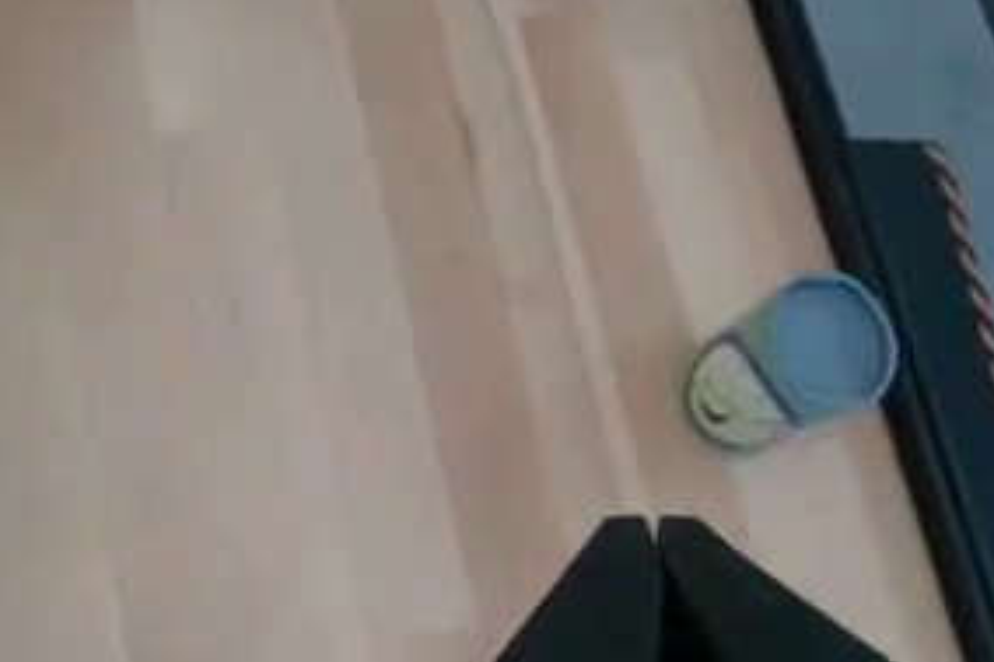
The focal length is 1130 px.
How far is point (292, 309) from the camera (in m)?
0.494
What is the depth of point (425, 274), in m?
0.522
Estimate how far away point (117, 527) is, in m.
0.442
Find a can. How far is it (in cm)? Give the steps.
Location: (799, 366)
Opposite edges: (685, 400), (888, 321)
Size in pixels = sqrt((888 - 685)^2 + (400 - 321)^2) = 218 px
Actual size ≈ 9.8 cm
Distance = focal length * actual size / size in pixels = 1130 * 9.8 / 218 = 50.8 cm
